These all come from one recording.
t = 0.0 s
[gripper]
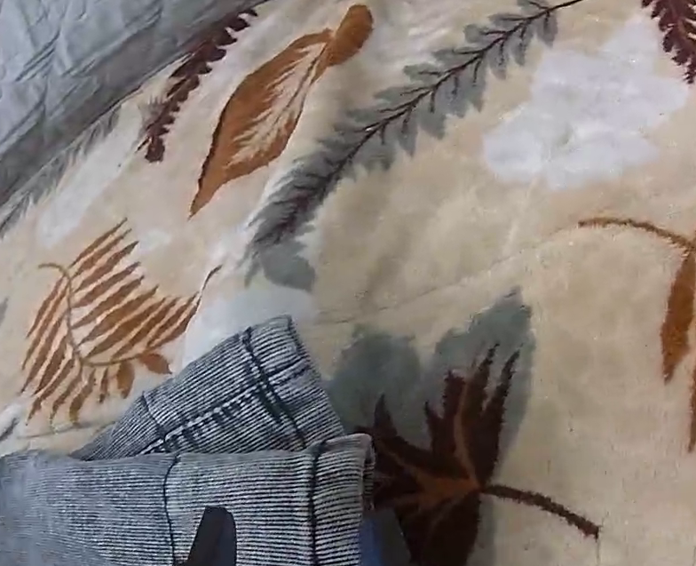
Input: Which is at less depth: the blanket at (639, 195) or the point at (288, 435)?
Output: The point at (288, 435).
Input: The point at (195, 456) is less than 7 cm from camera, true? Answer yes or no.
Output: No.
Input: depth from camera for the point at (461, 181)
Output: Approx. 23.4 cm.
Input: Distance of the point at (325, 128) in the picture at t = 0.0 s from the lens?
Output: Approx. 27.3 cm.
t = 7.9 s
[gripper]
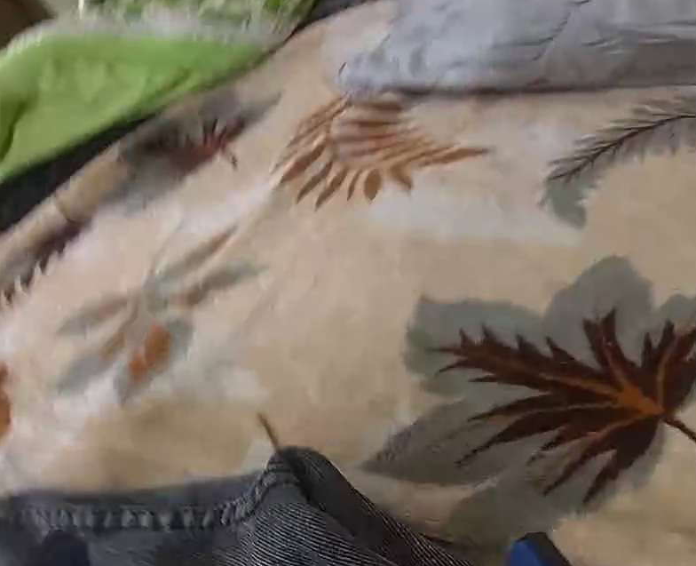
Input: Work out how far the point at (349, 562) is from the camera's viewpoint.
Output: Approx. 15.1 cm.
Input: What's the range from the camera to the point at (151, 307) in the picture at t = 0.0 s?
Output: Approx. 27.6 cm.
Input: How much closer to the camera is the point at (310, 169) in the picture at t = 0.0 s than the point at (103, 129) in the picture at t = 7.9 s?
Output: 22.7 cm.
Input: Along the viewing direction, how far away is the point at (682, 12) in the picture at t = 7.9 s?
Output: Approx. 25.1 cm.
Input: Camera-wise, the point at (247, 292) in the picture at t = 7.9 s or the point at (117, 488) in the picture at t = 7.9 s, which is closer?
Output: The point at (117, 488) in the picture at t = 7.9 s.
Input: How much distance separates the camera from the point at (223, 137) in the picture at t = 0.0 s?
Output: Approx. 33.7 cm.
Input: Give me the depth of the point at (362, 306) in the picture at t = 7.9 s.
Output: Approx. 26.5 cm.
